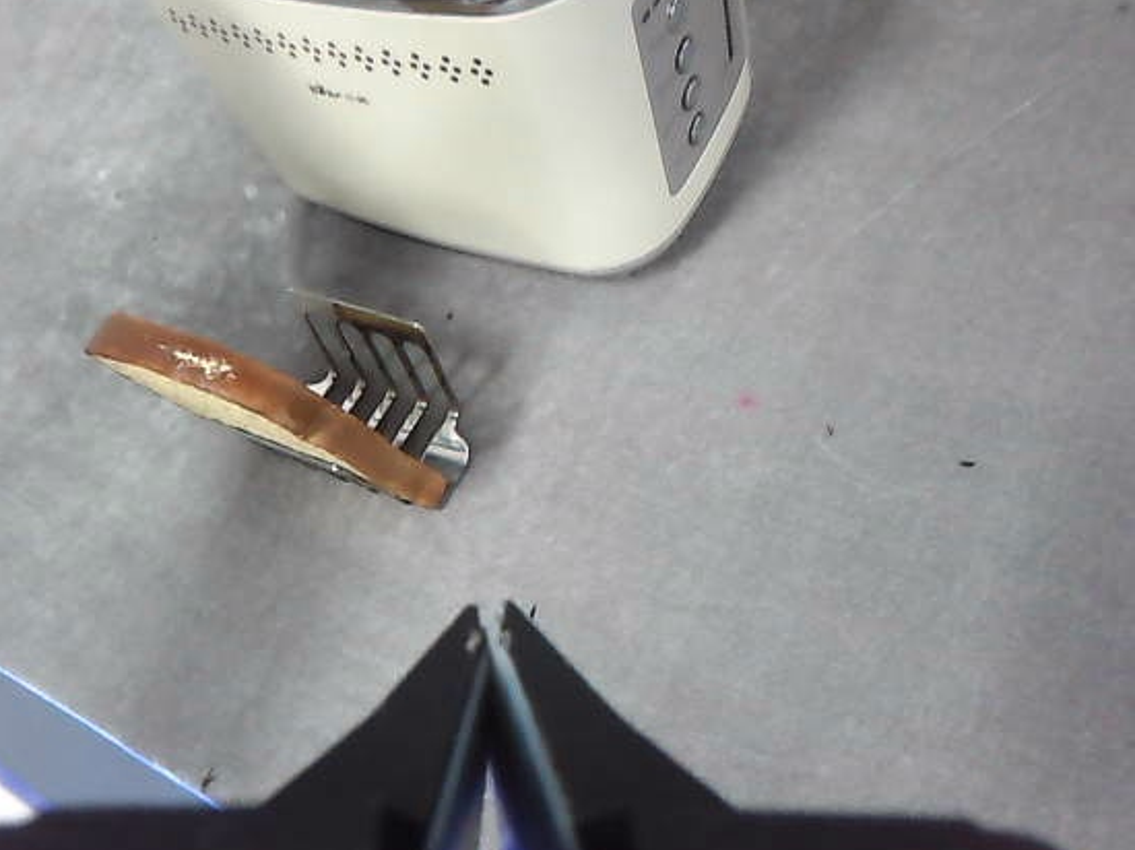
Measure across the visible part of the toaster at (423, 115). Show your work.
True size ≈ 24.3 cm
Opposite edges: (238, 115), (741, 115)
Size in the image = 741 - 238 = 503 px
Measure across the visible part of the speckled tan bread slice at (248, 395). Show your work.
True size ≈ 16.1 cm
Opposite edges: (98, 330), (446, 482)
Size in the image = √((446 - 98)² + (482 - 330)²) = 380 px
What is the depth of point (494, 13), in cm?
31.2
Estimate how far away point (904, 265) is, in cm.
41.7
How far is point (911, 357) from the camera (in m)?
0.398
